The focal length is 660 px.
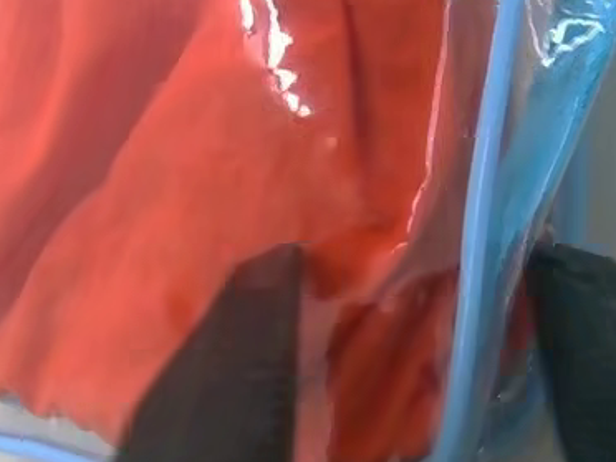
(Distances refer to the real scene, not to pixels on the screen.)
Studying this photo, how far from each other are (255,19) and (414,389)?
0.207 feet

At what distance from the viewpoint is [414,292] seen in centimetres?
9.7

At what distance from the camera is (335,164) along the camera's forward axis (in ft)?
0.328

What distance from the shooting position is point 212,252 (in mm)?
110

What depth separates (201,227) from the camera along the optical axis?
0.366ft

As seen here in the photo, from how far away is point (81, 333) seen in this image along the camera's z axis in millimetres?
129

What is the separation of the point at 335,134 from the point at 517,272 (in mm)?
34

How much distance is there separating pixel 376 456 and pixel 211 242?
0.142 ft

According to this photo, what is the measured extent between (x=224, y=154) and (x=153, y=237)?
2.2 centimetres

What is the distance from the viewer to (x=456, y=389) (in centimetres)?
9.0

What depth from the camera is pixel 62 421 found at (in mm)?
151

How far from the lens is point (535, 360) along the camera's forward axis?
0.326 feet

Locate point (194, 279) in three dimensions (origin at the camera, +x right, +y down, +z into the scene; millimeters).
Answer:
(-19, 8, 112)

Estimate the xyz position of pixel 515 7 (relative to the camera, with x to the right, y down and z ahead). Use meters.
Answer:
(0.028, -0.031, 0.087)

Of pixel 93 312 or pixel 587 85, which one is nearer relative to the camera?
pixel 587 85

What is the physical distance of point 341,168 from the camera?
100mm

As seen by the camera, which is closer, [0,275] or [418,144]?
[418,144]

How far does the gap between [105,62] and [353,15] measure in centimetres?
4.9

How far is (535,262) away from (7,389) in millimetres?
115

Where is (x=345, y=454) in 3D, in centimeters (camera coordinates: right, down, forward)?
(0.6, 3.4, 10.0)
